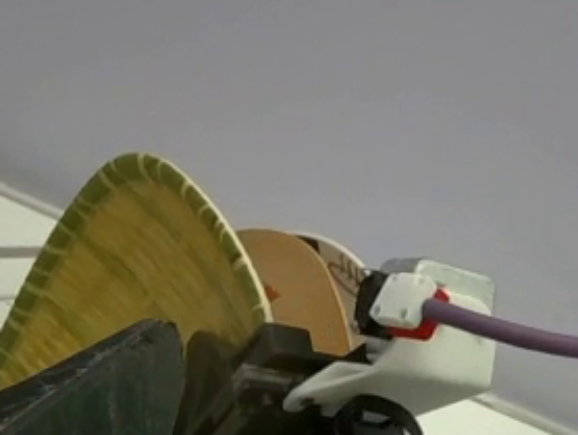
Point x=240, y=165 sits 79.0 cm from the camera.
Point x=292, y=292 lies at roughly 55.0 cm from the camera.
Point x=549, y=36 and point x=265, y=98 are 26.0 cm apart.
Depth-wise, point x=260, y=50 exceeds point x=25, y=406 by 62.7 cm.
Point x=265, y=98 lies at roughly 75.4 cm from the camera.
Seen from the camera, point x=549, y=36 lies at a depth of 69.2 cm.
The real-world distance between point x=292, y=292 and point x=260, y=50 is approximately 26.9 cm.
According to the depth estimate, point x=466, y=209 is 78.5 cm from the camera.
